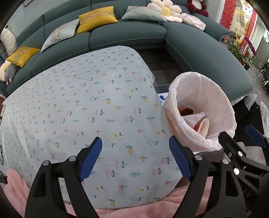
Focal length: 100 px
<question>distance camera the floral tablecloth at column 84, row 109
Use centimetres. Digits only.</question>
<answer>26.4</answer>
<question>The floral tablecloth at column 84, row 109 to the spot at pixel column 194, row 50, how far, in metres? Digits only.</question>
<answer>0.720</answer>
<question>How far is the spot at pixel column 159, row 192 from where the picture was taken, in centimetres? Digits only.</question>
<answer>16.5</answer>
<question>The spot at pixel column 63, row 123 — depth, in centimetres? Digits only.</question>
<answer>24.2</answer>
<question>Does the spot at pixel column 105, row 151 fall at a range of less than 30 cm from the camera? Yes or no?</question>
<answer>Yes</answer>
